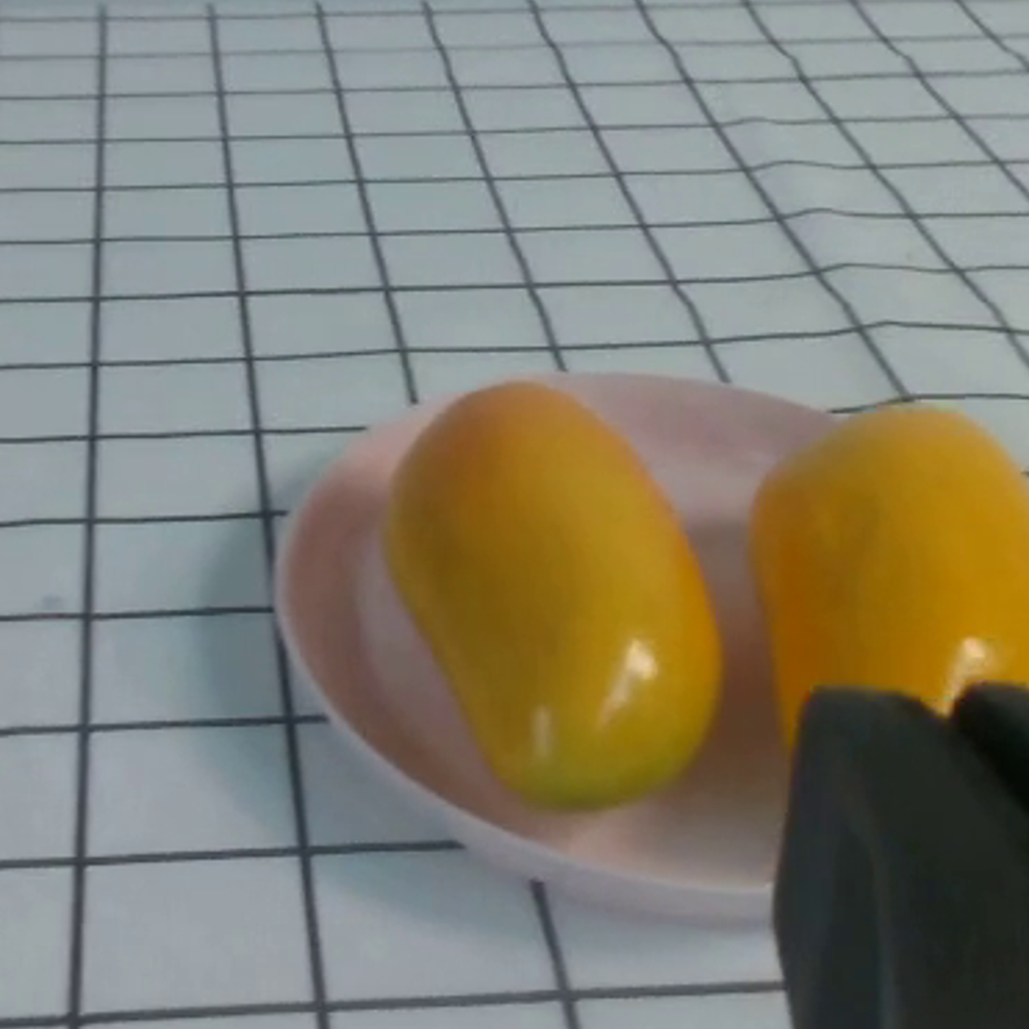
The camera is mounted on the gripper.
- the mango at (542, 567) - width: 6.2 centimetres
